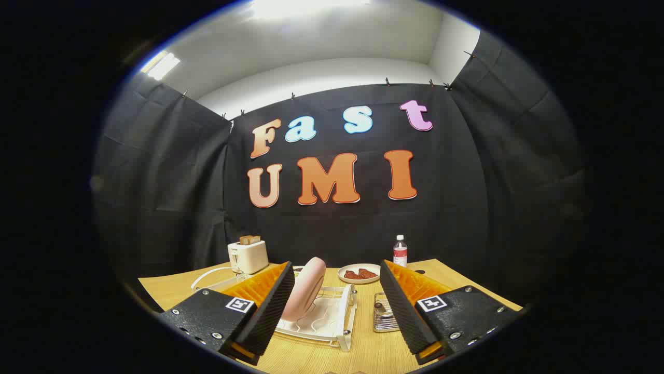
Need to know the nearer one: the spot at (239,200) or the spot at (411,236).
(1) the spot at (239,200)
(2) the spot at (411,236)
2
Need to know the nearer one: the spot at (247,143) or the spot at (259,245).
(1) the spot at (247,143)
(2) the spot at (259,245)
2
Need to know the nearer one: the spot at (428,257) or the spot at (250,122).
(1) the spot at (428,257)
(2) the spot at (250,122)
1
Could you tell me how far apart the spot at (247,143) and the spot at (243,215) really are?
(1) 114.3 centimetres
(2) 213.0 centimetres
(3) 61.4 centimetres
(4) 33.0 centimetres
3
What is the Euclidean distance between the spot at (250,122) and the spot at (428,257)?
(1) 165.5 centimetres
(2) 36.7 centimetres
(3) 77.9 centimetres
(4) 17.3 centimetres
1
What's the depth of the spot at (243,215) in this frame?
(1) 186.5 centimetres
(2) 102.2 centimetres
2
